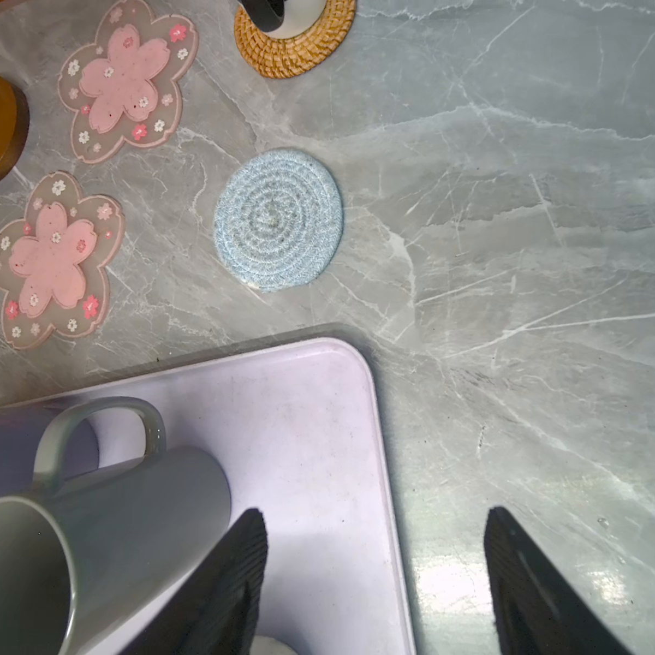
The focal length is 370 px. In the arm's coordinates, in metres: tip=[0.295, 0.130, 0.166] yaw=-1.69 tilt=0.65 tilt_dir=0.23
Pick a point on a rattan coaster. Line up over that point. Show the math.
Rattan coaster: pixel (279, 58)
Where the gripper would land: (431, 432)
Error right in the image ~ -0.114 m
Error up in the image ~ 0.274 m
Image right, in the arm's axes = (cos(yaw), sin(yaw)) = (cos(-1.69), sin(-1.69)) = (-0.119, -0.993)
Image up, in the arm's axes = (-sin(yaw), cos(yaw)) = (0.993, -0.119)
Move = error right * image right + error up * image up = -0.114 * (-0.119, -0.993) + 0.274 * (0.993, -0.119) = (0.286, 0.081) m
Goal = tip + move = (0.295, 0.130) + (0.286, 0.081) = (0.581, 0.211) m
Length of the move = sqrt(0.286**2 + 0.081**2) = 0.297 m
Lined up before moving (within 0.02 m)? 0.297 >= 0.02, so no
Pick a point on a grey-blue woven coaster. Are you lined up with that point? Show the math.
Grey-blue woven coaster: pixel (279, 208)
Where the gripper would land: (431, 432)
Error right in the image ~ -0.110 m
Error up in the image ~ 0.154 m
Image right, in the arm's axes = (cos(yaw), sin(yaw)) = (cos(-1.69), sin(-1.69)) = (-0.119, -0.993)
Image up, in the arm's axes = (-sin(yaw), cos(yaw)) = (0.993, -0.119)
Move = error right * image right + error up * image up = -0.110 * (-0.119, -0.993) + 0.154 * (0.993, -0.119) = (0.166, 0.091) m
Goal = tip + move = (0.295, 0.130) + (0.166, 0.091) = (0.461, 0.221) m
Length of the move = sqrt(0.166**2 + 0.091**2) = 0.189 m
Lined up (within 0.02 m)? 0.189 >= 0.02, so no
